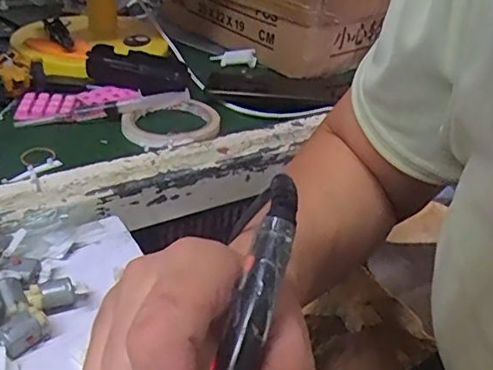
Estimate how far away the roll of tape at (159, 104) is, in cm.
52.9
